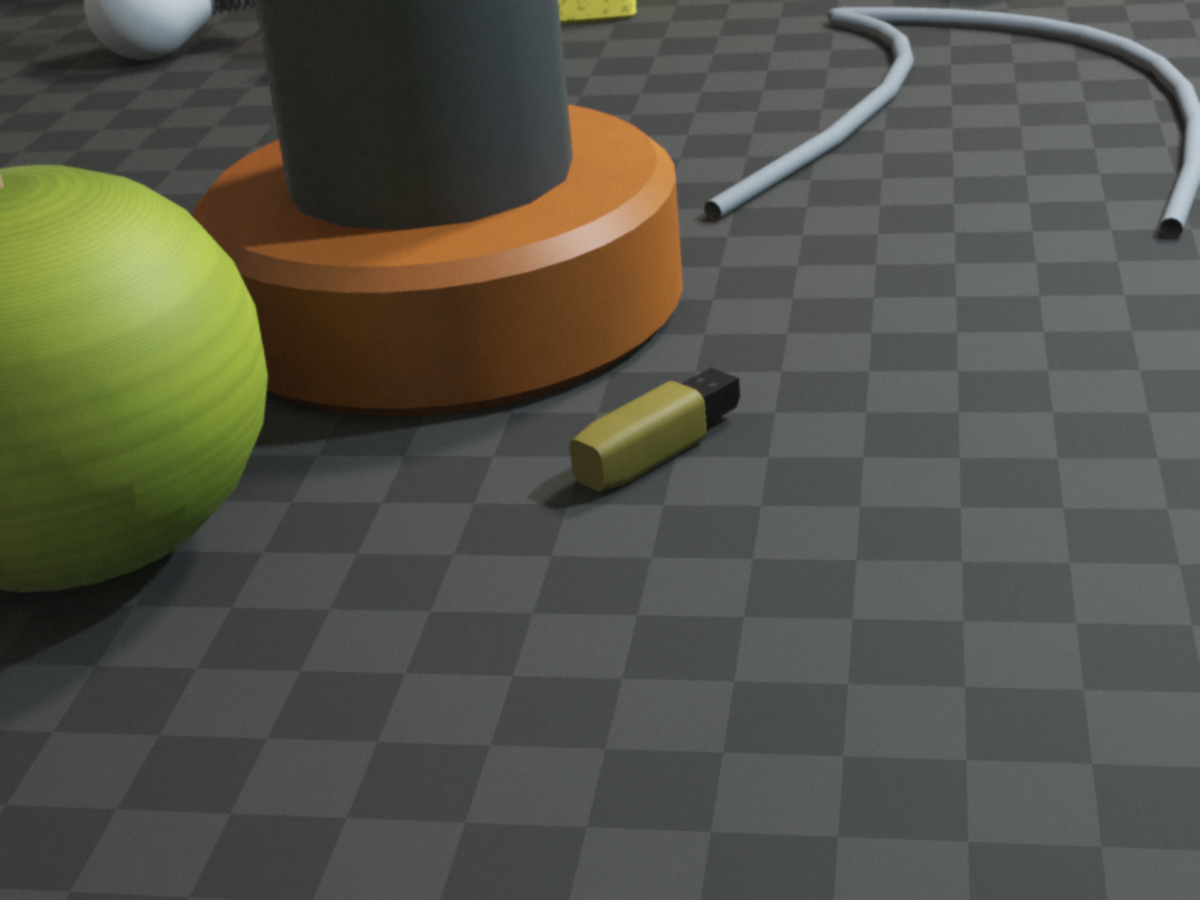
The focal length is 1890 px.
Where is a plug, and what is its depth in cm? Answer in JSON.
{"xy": [651, 429], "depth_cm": 37.1}
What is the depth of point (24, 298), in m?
0.313
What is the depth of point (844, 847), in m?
0.275
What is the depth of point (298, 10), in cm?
38.9
